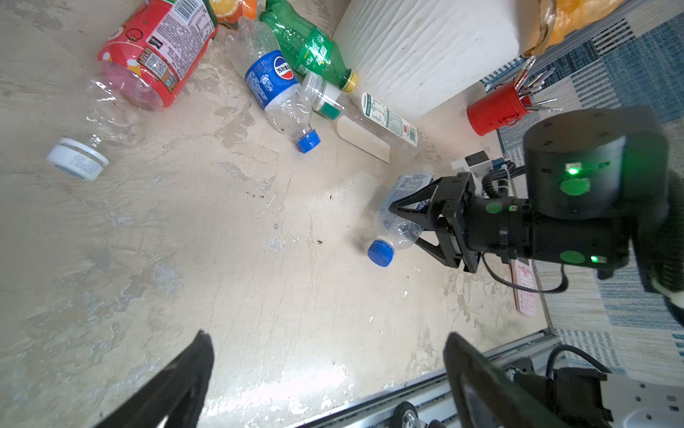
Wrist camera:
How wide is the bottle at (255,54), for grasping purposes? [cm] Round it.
5
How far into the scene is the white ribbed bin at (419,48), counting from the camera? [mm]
314
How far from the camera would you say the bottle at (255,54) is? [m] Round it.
0.28
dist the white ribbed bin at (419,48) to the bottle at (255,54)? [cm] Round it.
21
